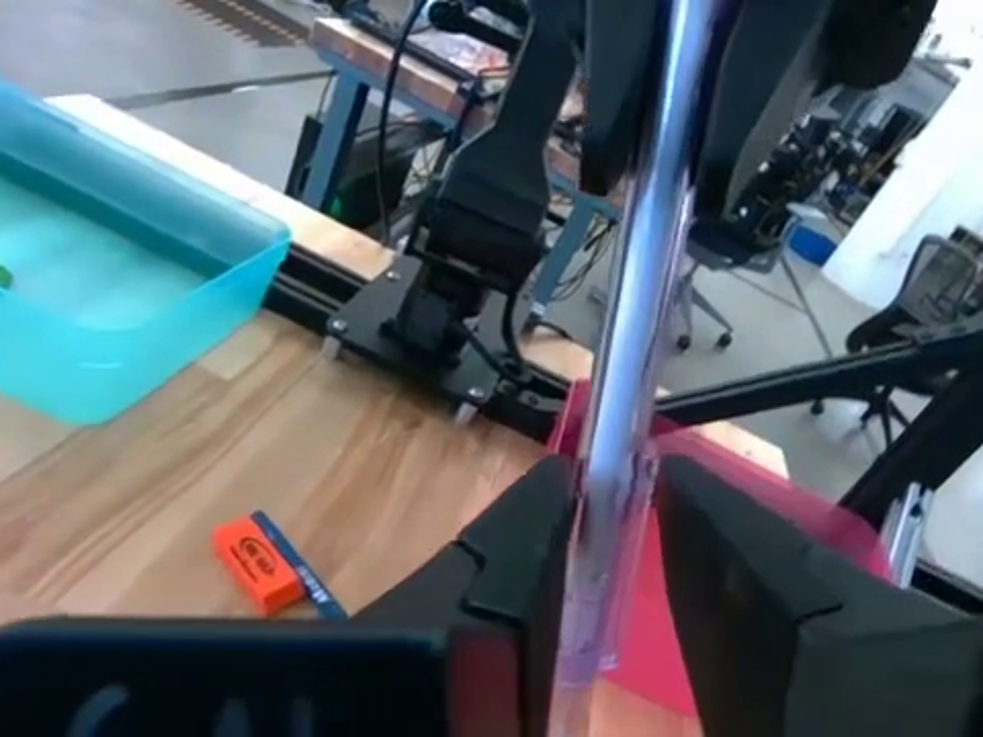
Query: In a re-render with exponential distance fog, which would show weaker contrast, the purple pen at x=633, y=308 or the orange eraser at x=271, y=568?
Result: The orange eraser
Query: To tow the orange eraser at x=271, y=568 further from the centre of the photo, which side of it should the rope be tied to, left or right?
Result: Left
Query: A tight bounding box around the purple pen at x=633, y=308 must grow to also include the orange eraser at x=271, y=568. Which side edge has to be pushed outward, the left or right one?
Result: Left
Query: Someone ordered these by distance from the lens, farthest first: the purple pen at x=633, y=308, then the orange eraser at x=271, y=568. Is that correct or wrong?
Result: Wrong
